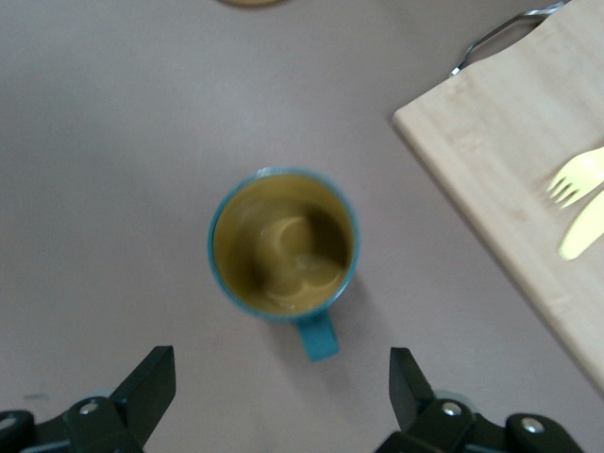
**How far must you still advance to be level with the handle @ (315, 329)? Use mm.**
35 millimetres.

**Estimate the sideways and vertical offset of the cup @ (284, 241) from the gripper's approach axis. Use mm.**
Left 6 millimetres, then up 42 millimetres.

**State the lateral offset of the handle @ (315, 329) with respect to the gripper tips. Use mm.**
Right 16 millimetres.

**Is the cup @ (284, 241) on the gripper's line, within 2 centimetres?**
Nope.

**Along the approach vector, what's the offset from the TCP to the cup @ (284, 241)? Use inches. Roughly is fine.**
5 inches.

